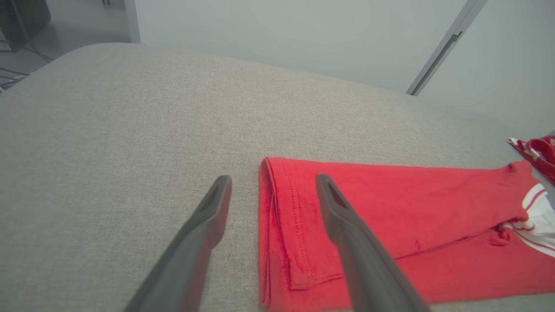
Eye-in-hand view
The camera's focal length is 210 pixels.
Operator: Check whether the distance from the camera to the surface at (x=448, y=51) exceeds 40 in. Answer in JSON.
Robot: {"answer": false}
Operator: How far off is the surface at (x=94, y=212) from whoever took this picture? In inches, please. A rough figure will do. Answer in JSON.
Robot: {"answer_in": 6}
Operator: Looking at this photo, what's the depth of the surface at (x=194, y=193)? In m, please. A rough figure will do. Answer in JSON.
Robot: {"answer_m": 0.18}
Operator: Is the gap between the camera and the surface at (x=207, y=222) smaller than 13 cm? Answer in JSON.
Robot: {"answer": true}
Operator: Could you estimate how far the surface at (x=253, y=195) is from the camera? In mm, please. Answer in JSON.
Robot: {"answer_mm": 194}
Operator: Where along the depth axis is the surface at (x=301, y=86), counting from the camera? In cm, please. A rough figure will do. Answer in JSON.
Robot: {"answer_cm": 37}
